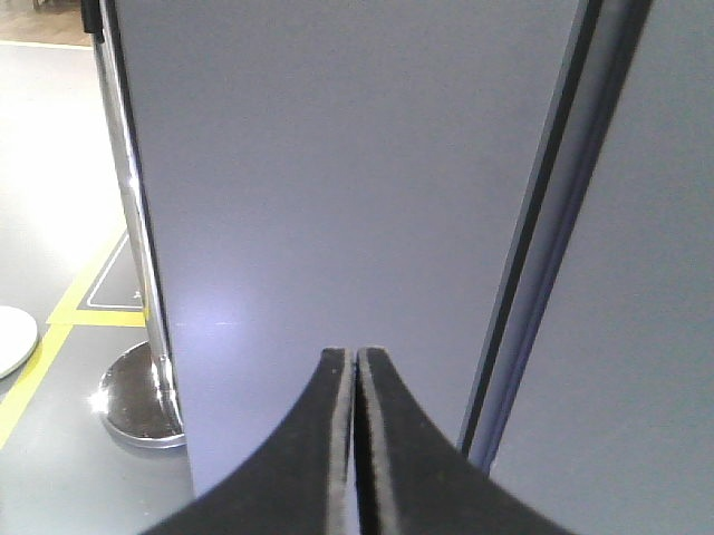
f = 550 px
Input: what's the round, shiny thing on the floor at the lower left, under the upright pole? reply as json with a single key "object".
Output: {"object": "round metal base of the pole"}
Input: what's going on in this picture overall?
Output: most of the view is filled by large, plain grey panels, with a dark vertical gap between two of them on the right. on the left there's a shiny metal pole on a round base, standing on a grey floor with yellow lines. the dark tips of a gripper poke up from the bottom, and they don't seem to be holding anything.
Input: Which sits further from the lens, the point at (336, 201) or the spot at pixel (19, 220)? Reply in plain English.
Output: The farther one is the spot at pixel (19, 220).
